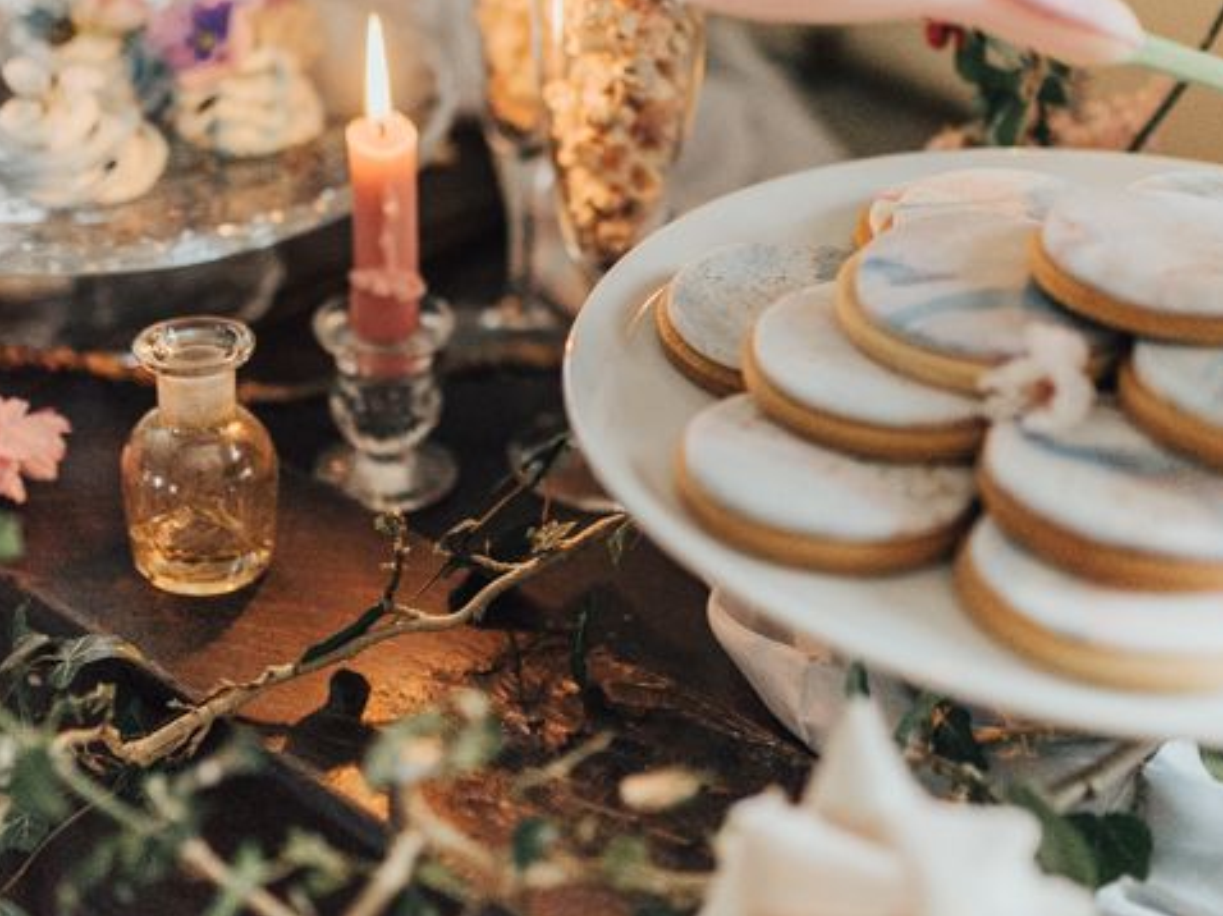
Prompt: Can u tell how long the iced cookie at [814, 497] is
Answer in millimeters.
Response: Maybe 70 millimeters.

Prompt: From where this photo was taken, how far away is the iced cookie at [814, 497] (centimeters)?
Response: 85.6 centimeters, roughly.

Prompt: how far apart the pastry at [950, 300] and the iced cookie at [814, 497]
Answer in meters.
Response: I get 0.067 meters.

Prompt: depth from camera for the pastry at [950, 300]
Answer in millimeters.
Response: Maybe 885 millimeters.

